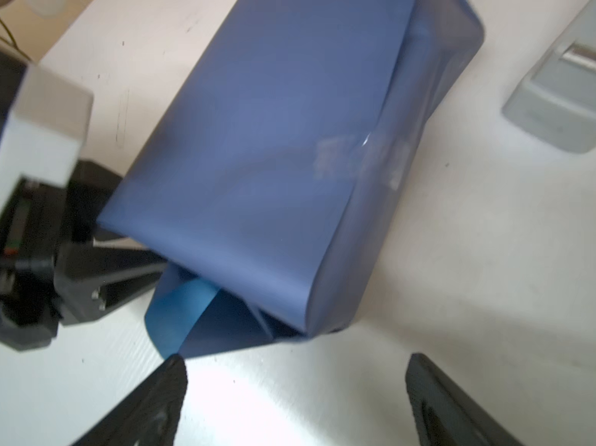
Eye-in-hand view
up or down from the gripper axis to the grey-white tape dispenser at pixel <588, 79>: Up
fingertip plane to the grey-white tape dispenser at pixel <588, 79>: 8.3 cm
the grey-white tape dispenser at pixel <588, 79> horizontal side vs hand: Right
